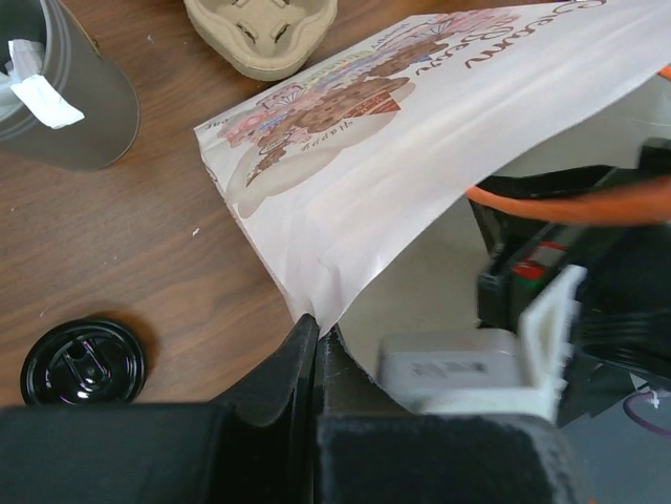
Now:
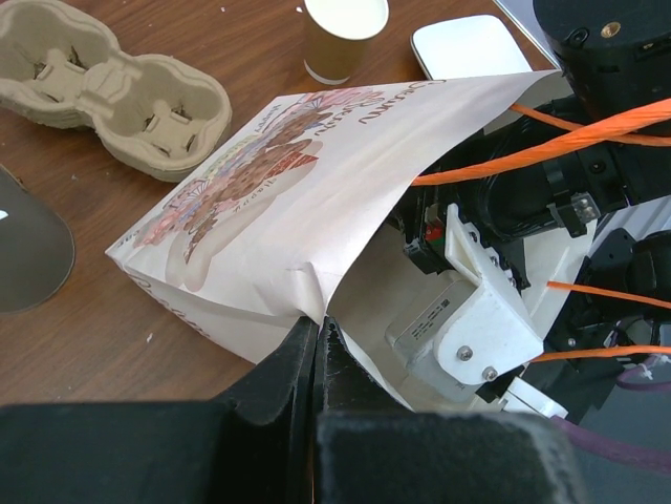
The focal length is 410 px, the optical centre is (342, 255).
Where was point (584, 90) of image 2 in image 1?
moved
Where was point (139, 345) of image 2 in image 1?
[185, 237]
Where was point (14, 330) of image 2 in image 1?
[72, 188]
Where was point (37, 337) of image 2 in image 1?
[92, 202]
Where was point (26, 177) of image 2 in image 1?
[100, 25]
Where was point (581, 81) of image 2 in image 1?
moved
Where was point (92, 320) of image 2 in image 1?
[145, 200]
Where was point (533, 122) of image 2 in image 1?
moved
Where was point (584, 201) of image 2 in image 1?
moved
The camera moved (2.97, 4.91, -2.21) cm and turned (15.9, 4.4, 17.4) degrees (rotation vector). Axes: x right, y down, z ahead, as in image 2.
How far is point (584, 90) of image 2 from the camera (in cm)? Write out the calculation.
In image 1: it moved, so can't triangulate
Depth ~ 12.5 cm
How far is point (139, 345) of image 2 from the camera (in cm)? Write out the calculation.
In image 1: (185, 237)
Lens distortion: small
With the camera's turn undone = (185, 237) rotated by (-15.9, -4.4, -17.4) degrees = (160, 410)
Parallax in y = 410 - 345 = 65 px
Pixels from centre = 410 - 255 = 155 px
Depth = (focal length * move down - pixels from centre * move ahead) / parallax = (410 * 4.91 - 155 * (-2.21)) / 65 = (2013.1 - (-342.55)) / 65 = 2355.65 / 65 = 36.2 cm
